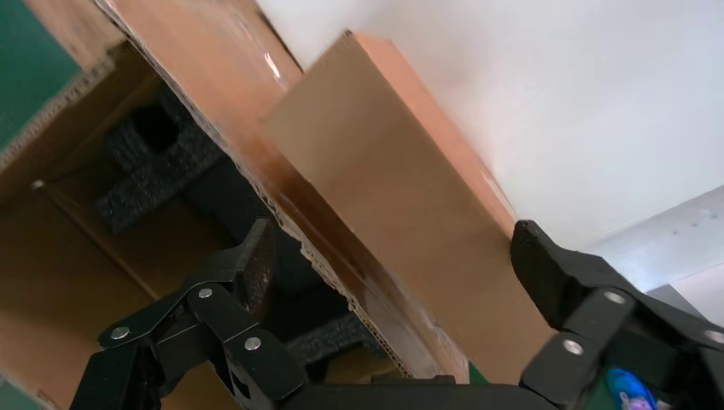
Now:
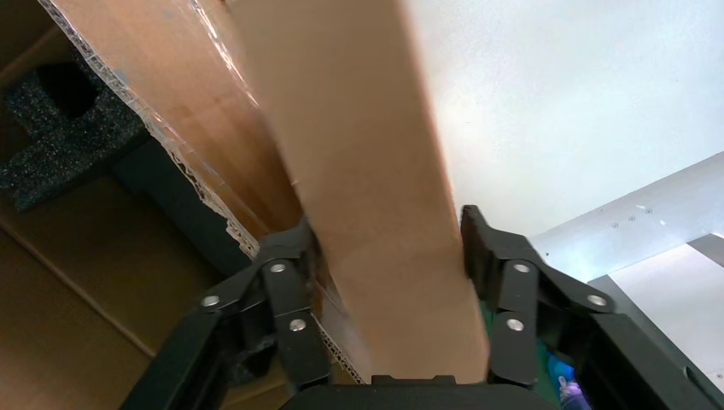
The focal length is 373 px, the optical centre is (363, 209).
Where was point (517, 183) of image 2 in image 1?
[563, 193]
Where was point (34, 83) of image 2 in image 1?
[129, 126]
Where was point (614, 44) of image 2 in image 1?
[657, 54]
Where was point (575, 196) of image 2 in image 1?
[623, 204]
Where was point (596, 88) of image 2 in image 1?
[640, 97]
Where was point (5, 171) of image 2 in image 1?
[106, 201]
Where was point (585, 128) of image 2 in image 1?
[631, 137]
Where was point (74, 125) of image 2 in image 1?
[160, 159]
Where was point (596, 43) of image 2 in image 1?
[638, 54]
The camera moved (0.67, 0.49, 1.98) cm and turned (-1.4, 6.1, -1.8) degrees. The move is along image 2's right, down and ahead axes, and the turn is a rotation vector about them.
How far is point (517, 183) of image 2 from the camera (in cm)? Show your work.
Match in image 1: (563, 193)
Lens distortion: small
With the camera's turn undone = (563, 193) rotated by (1.4, -6.1, 1.8) degrees = (515, 190)
Parallax in y = 190 - 183 = 7 px, too small to triangulate
Depth by eye ≈ 29.7 cm
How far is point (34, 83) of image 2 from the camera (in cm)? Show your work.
Match in image 1: (129, 126)
Lens distortion: small
With the camera's turn undone = (129, 126) rotated by (1.4, -6.1, 1.8) degrees = (71, 101)
Parallax in x = 71 - 34 = 37 px
Pixels from centre = 71 - 363 = -292 px
Depth = (focal length * move right - pixels from centre * move ahead) / parallax = (373 * 0.67 - (-292) * 1.98) / 37 = (249.91 - (-578.16)) / 37 = 828.07 / 37 = 22.4 cm
